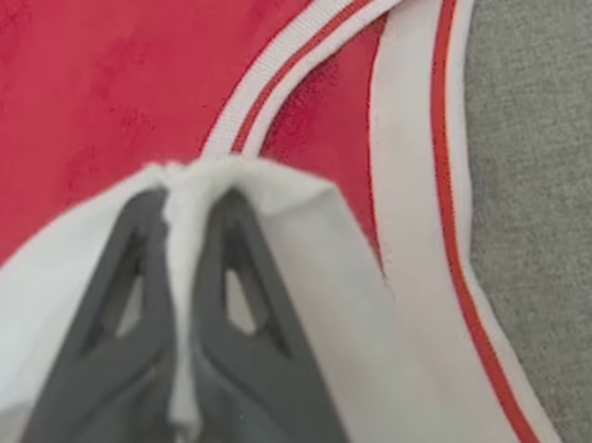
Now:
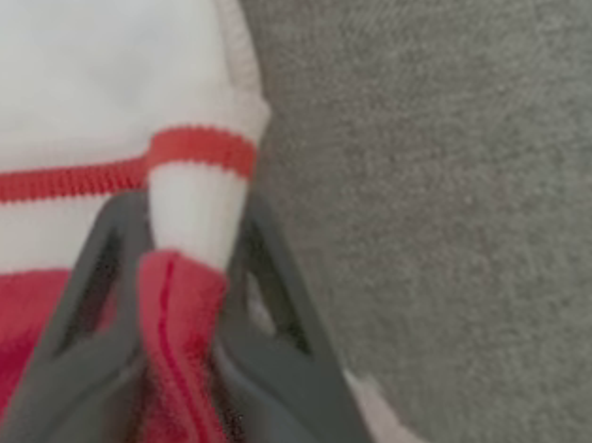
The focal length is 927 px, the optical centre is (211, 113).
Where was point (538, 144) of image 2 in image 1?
out of view
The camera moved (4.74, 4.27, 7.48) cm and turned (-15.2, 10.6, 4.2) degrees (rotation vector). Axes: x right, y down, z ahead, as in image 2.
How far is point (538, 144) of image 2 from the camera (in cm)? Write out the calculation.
Match in image 1: out of view, so can't triangulate
Depth ≈ 11.3 cm
